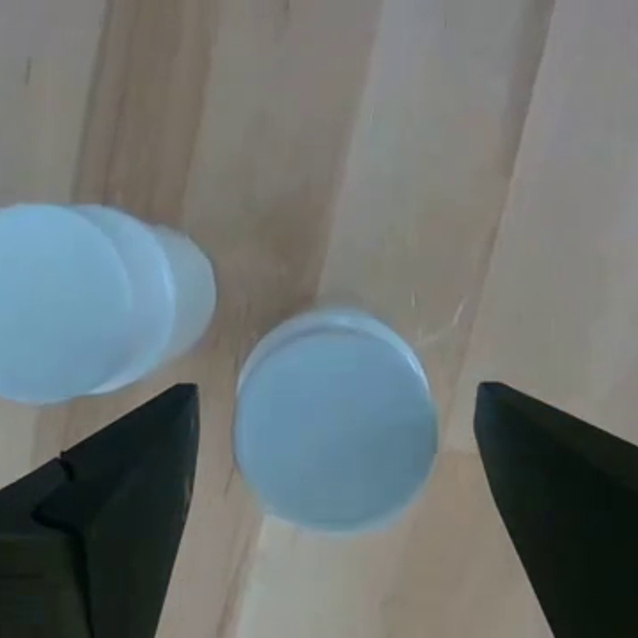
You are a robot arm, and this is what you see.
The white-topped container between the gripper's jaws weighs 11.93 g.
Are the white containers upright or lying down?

Standing upright

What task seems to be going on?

Grasping

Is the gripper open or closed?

Open

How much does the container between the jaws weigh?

The container between the jaws weighs 11.93 g.

